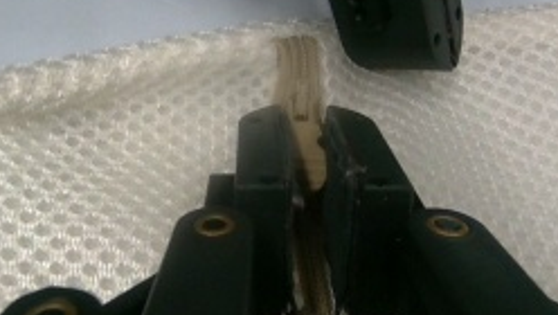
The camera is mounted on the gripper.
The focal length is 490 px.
Question: Would point <84, 284> be farther from the viewpoint than point <239, 7>?
Answer: no

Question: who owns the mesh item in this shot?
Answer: The photo doesn't show who owns it, so I can't tell.

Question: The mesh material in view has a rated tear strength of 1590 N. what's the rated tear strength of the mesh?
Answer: The mesh is rated at 1590 N.

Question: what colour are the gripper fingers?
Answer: Black

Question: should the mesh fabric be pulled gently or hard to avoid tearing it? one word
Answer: Gently

Question: Tell me how far into the scene point <97, 136> sits, measured from the camera. Give it in cm.
Answer: about 11.1 cm

Question: Tell me how far into the scene point <421, 84> sits, measured from the camera. Give it in cm.
Answer: about 12.4 cm

Question: I need to know: is point <480, 28> nearer the camera than the spot at <300, 70> is?
Answer: no

